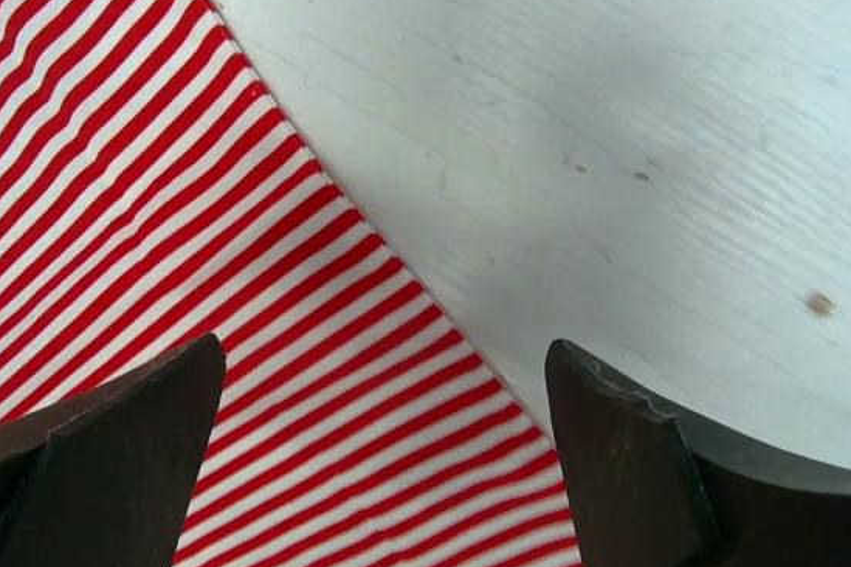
Query: Measure the sideways offset of the striped cloth at x=120, y=202 from the jaws. Report lengths in inches.
Result: 3.5 left
Query: fingertips to the striped cloth at x=120, y=202, forward component along the gripper's pointing direction only? Report lengths in inches. Number only.
Result: 2.6
